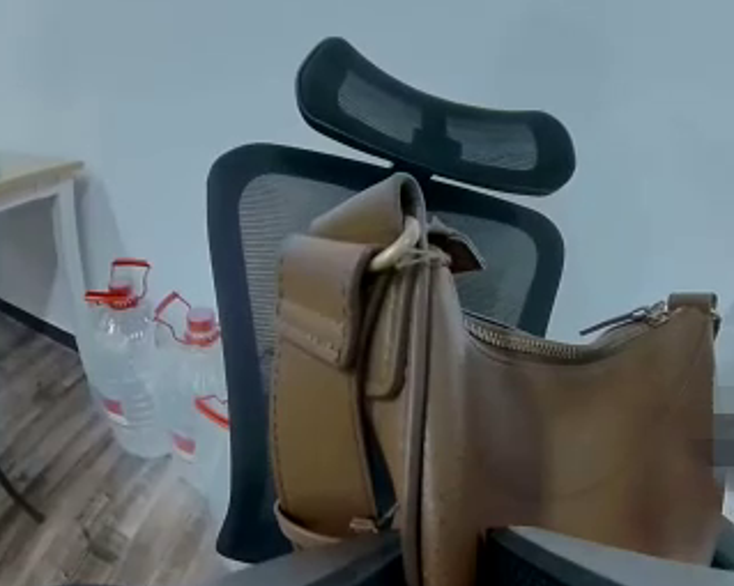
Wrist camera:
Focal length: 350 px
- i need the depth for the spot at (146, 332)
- Its depth is about 794mm.
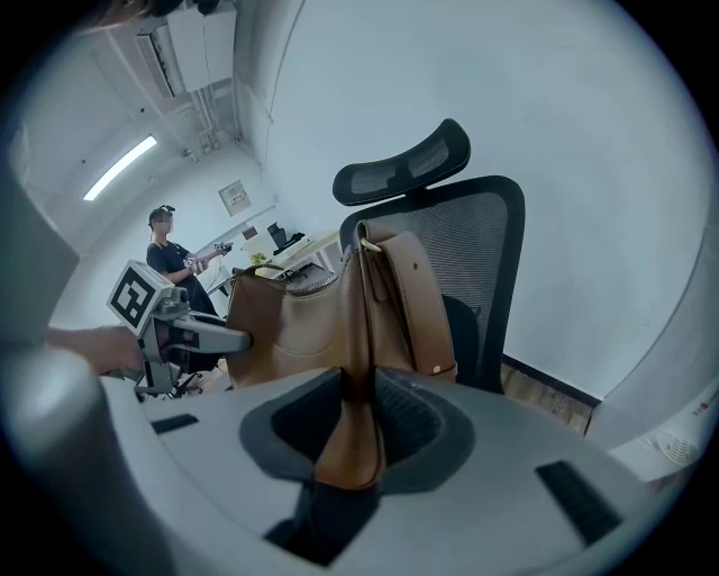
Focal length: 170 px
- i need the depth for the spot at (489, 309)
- Its depth is about 319mm.
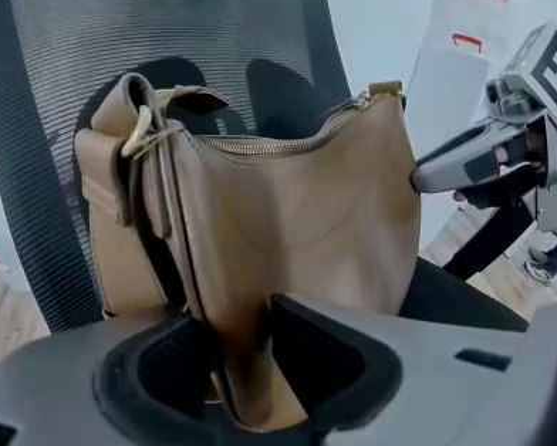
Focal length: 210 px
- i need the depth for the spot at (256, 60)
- Its depth is about 203mm.
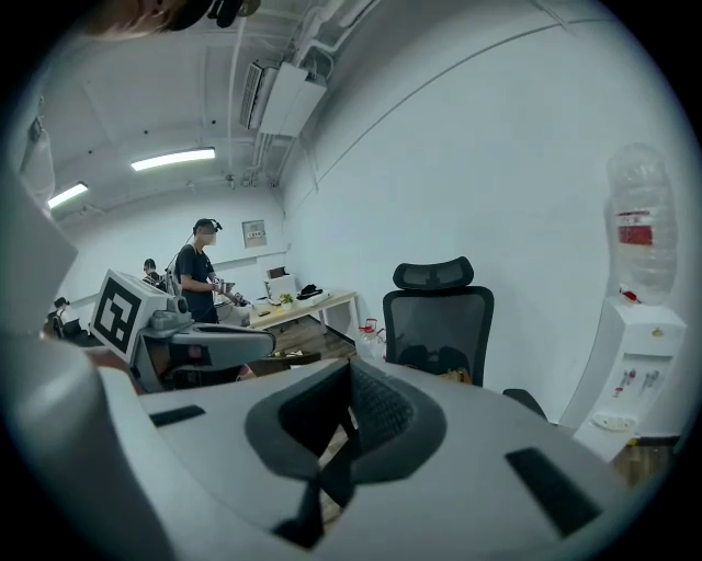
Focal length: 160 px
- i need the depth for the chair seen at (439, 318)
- Its depth is about 696mm.
